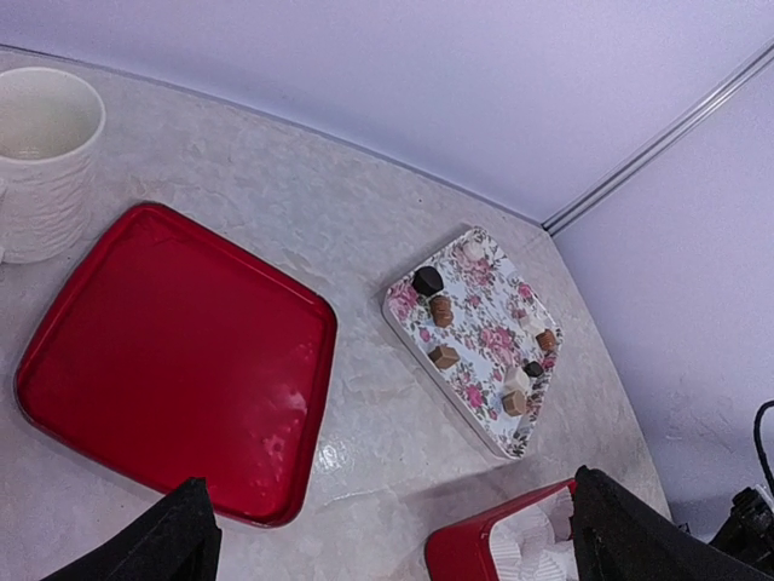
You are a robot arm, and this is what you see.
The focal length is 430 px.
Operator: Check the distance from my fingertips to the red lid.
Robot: 7.9 inches
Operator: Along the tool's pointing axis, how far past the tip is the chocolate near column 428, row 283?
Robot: 13.3 inches
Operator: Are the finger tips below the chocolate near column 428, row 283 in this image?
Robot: yes
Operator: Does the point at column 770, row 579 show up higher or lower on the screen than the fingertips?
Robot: lower
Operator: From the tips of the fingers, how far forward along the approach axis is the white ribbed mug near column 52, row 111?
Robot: 6.6 inches
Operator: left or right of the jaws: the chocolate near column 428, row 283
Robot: right
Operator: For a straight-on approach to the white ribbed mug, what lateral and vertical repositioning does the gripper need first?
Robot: 8.5 inches left, then 4.1 inches up
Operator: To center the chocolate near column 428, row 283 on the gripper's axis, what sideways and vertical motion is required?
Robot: 1.7 inches right, then 3.9 inches down
